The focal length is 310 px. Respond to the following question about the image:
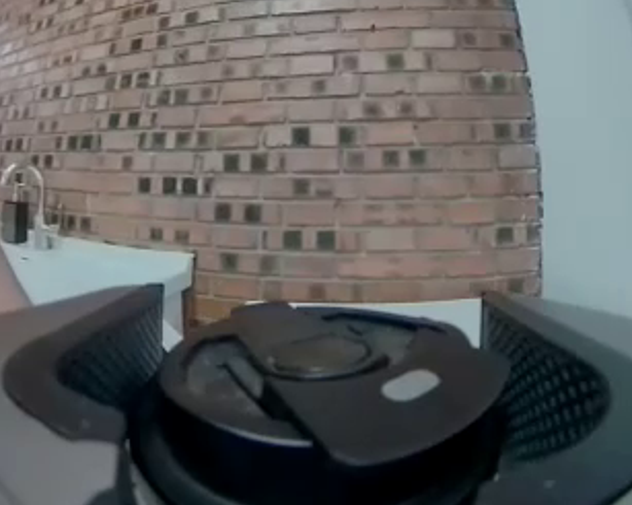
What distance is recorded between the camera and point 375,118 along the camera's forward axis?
0.643m

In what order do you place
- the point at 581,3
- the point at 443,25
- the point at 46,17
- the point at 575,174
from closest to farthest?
the point at 581,3, the point at 575,174, the point at 443,25, the point at 46,17

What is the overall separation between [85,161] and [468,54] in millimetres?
1090

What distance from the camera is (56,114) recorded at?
772mm

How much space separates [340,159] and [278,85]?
0.776 feet

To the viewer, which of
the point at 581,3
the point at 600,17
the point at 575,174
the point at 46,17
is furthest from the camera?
the point at 46,17

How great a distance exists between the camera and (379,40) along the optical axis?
1.982ft

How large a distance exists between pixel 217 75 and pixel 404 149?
50.3cm

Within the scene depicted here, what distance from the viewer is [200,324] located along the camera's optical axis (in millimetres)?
791

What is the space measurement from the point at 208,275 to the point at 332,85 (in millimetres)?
545

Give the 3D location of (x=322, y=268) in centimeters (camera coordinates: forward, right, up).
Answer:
(72.2, 1.4, -3.7)

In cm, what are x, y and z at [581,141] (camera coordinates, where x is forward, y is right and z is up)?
(44.6, 49.5, 16.6)

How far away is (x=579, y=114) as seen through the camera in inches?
17.03

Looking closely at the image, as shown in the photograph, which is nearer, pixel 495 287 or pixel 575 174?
pixel 575 174

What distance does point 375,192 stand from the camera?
0.675 metres

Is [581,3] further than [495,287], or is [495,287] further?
[495,287]

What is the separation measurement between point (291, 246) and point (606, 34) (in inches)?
29.07

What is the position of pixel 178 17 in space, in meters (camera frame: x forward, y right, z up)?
(0.661, -0.406, 0.626)

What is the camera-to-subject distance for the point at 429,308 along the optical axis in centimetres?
63.0

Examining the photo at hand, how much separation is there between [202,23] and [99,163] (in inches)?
19.57

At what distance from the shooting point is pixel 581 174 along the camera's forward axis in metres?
0.467

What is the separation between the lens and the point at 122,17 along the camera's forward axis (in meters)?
0.684

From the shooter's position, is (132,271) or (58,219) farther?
(58,219)
